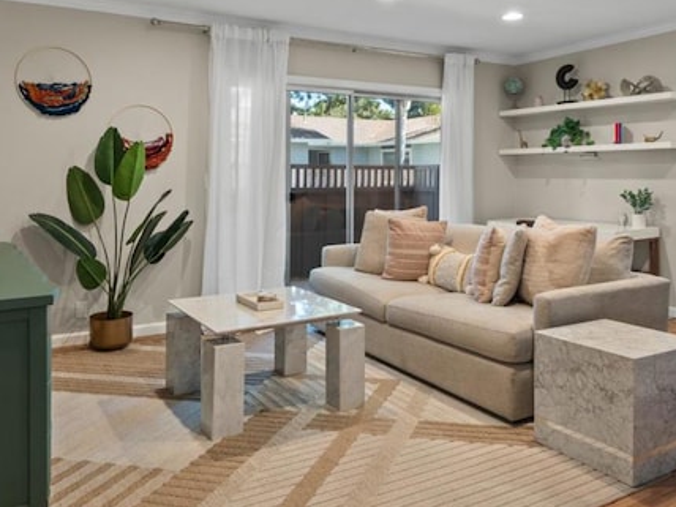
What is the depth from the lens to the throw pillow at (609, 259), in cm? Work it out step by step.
Edges: (615, 236), (615, 280)
True size across the line of sight ≈ 24.3 cm
Size in the image = 280 - 236 = 44 px
Focal length ≈ 620 px
Depth = focal length · true size / size in the image = 620 · 24.3 / 44 = 342.4 cm
